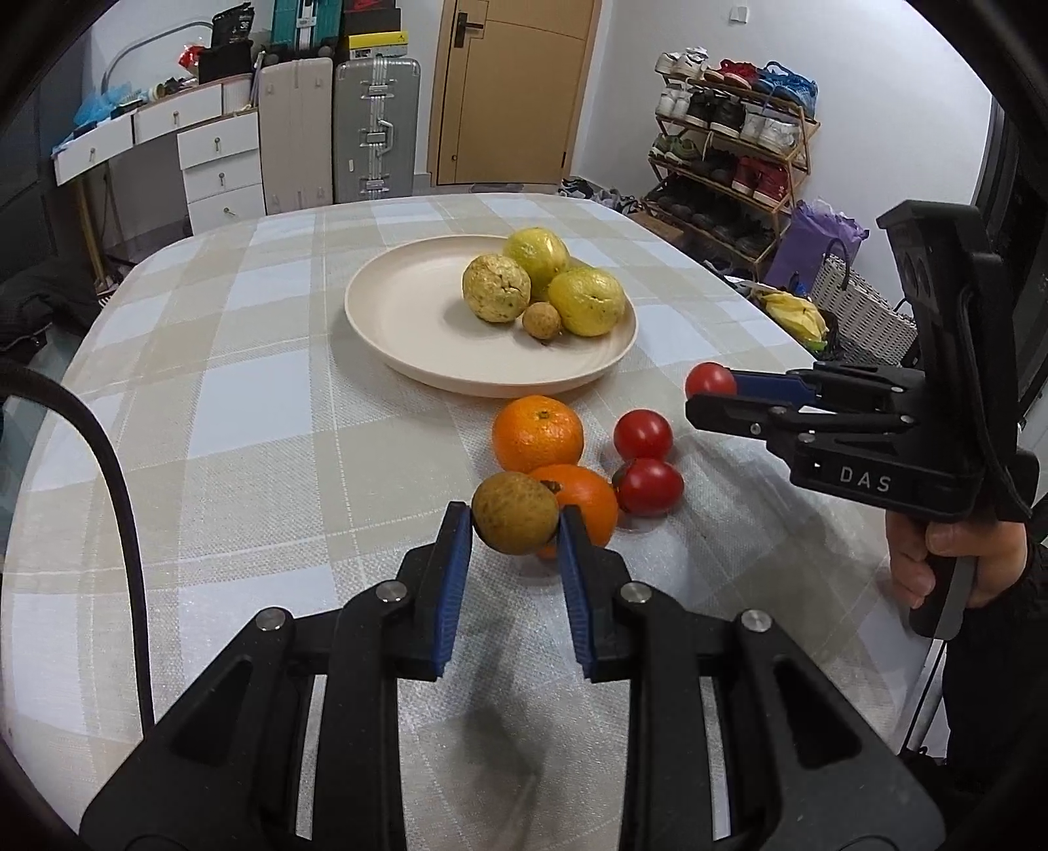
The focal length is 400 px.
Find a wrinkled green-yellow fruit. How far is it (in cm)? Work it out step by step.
Location: (496, 288)
Edges: (496, 254), (496, 323)
Span in pixels = 323 - 254 = 69 px
Real span ≈ 4.5 cm
Depth = focal length · real span / span in pixels = 400 · 4.5 / 69 = 26.1 cm
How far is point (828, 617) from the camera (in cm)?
14.1
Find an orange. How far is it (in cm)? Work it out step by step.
Location: (536, 429)
Edges: (492, 441), (581, 424)
Span in pixels = √((581 - 492)² + (441 - 424)²) = 91 px
Real span ≈ 3.9 cm
Depth = focal length · real span / span in pixels = 400 · 3.9 / 91 = 17.1 cm
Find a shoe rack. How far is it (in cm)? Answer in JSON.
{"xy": [798, 161], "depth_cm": 103.8}
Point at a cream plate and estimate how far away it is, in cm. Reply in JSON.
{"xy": [405, 306], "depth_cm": 27.3}
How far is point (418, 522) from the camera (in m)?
0.165
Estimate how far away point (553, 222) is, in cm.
46.5
